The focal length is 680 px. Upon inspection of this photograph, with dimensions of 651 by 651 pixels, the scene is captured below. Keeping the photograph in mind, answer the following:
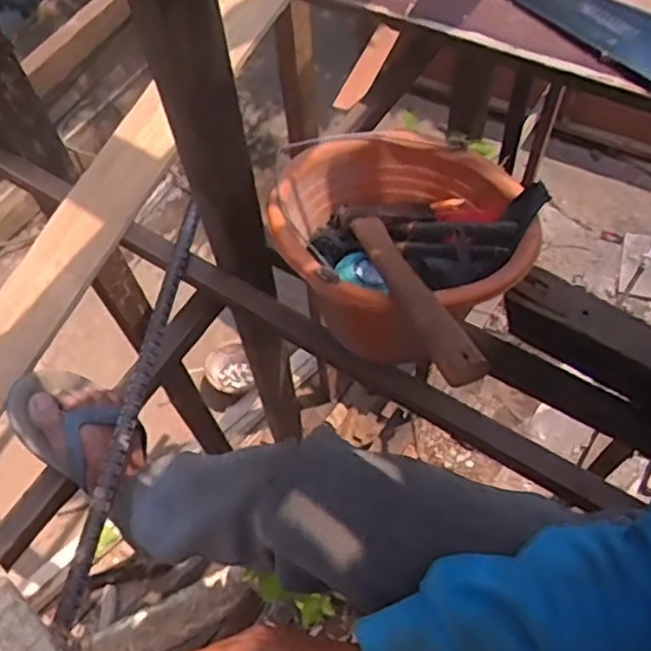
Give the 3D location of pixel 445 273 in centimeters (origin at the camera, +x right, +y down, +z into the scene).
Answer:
(11.7, -5.0, 67.1)

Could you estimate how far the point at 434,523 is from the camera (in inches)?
18.02

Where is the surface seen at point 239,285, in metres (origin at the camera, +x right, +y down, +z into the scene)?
(-0.102, -0.047, 0.811)

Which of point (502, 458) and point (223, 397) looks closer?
point (502, 458)

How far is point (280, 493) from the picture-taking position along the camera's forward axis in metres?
0.470

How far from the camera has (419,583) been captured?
432mm

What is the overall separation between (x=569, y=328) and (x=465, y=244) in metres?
0.136

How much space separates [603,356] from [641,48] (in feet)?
1.348

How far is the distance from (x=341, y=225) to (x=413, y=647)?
1.500 ft

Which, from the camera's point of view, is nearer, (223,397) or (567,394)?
(567,394)

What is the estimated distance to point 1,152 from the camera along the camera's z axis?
0.924m

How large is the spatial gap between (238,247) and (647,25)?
574 mm

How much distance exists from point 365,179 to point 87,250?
1.175 ft

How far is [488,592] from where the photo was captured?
0.425 metres

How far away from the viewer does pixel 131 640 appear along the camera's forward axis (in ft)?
7.122

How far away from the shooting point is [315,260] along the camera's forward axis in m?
0.630

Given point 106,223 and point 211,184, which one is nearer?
point 211,184

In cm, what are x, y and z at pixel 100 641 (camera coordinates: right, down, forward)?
(-71.5, 100.3, 214.5)

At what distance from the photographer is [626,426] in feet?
2.298

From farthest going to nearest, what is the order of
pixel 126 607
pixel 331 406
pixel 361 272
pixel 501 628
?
pixel 331 406 > pixel 126 607 > pixel 361 272 > pixel 501 628

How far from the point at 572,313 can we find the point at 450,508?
300 mm

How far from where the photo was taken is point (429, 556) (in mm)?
449

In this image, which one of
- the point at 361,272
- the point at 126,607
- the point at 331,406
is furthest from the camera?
the point at 331,406
